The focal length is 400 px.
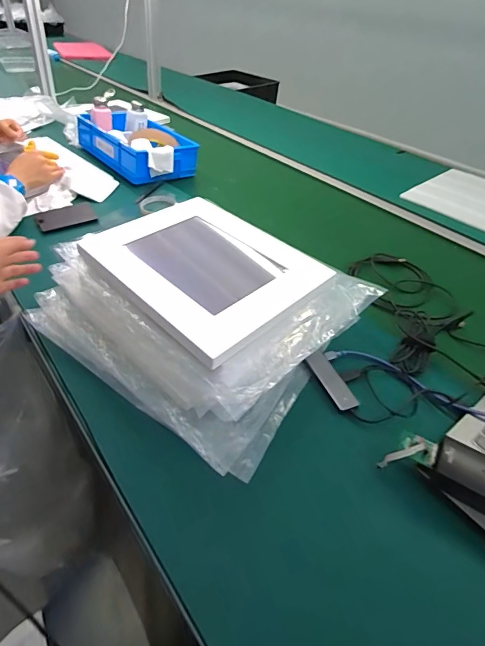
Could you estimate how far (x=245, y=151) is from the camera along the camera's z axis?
1181 mm

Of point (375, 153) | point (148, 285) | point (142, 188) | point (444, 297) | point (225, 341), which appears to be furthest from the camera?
point (375, 153)

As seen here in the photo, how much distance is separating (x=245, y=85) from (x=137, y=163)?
171.1cm

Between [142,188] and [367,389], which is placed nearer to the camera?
[367,389]

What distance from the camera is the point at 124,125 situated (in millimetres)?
1095

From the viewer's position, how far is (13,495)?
0.927 m

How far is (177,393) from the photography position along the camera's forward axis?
0.504m

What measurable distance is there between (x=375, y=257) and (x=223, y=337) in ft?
1.561

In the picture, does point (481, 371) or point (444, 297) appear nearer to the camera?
point (481, 371)

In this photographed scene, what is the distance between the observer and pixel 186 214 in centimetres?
65.4

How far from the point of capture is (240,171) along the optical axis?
1092 mm

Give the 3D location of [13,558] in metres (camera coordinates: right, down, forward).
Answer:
(-0.532, 0.534, 0.946)

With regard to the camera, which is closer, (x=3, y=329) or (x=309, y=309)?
(x=309, y=309)

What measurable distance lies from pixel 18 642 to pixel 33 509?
569 mm

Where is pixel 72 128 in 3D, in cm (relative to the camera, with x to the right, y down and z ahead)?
(-51.7, -59.4, 110.4)

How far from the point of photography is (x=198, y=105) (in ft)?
5.586

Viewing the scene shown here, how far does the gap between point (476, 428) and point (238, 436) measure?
11.49 inches

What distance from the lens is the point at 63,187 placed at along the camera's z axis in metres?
0.879

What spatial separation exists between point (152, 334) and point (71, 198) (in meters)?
0.540

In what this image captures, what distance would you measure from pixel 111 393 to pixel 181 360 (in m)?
0.206

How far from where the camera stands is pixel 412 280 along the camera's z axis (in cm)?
77.0

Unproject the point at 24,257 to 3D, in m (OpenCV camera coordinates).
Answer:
(-0.325, -0.098, 0.557)

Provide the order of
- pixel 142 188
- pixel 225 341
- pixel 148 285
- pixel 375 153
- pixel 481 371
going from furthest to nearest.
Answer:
pixel 375 153, pixel 142 188, pixel 481 371, pixel 148 285, pixel 225 341
